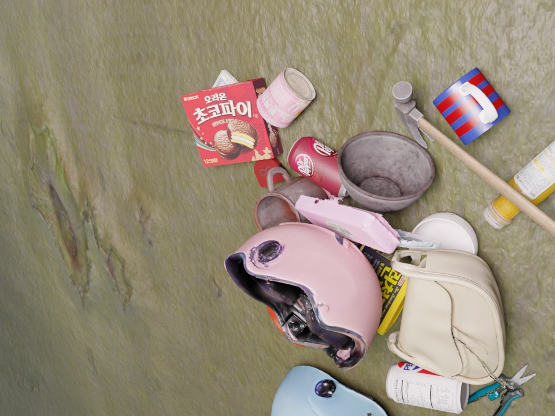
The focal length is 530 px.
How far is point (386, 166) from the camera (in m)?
0.769
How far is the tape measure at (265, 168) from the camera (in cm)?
95.6
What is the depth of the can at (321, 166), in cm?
87.5
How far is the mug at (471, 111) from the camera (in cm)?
70.9
